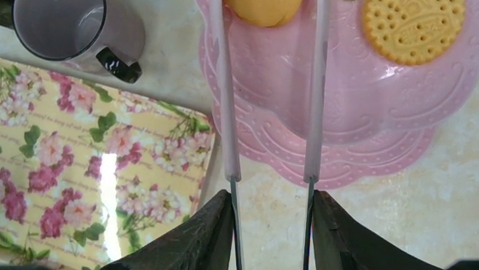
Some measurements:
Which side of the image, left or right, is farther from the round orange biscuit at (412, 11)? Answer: Left.
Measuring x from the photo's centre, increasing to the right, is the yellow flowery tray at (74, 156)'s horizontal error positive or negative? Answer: Negative.
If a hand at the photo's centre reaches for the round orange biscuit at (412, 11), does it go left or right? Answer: Right.
